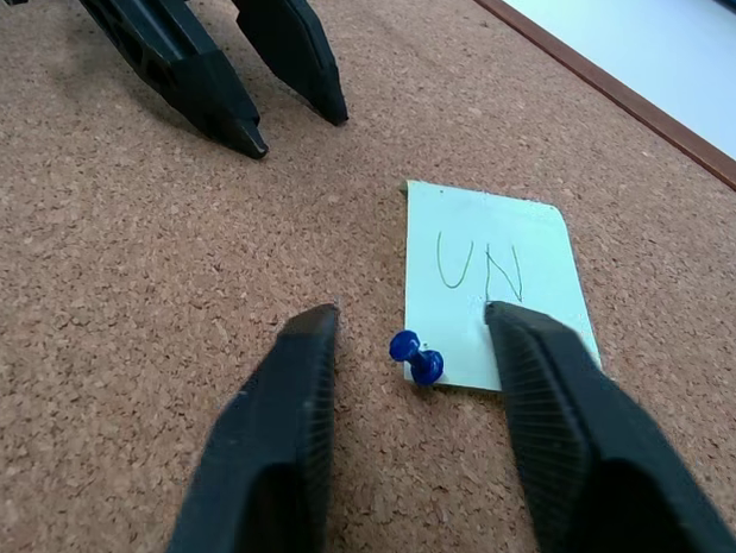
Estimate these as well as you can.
Query: i need the depth for the spot at pixel (339,56)
Result: about 20.2 centimetres
Query: What is the depth value of the blue-headed pushpin at (417,359)?
Result: about 8.7 centimetres
Query: How far is it from the green note at (497,284) over to the spot at pixel (87,435)?
Result: about 9.1 centimetres
Query: What depth does the camera see the green note at (497,284) at?
Result: about 11.2 centimetres
Query: hey which is further back, the spot at pixel (23,206) or the spot at pixel (274,33)
Result: the spot at pixel (274,33)
Query: Could you figure out which of the spot at pixel (87,435) and the spot at pixel (551,302) is farther away?
Result: the spot at pixel (551,302)
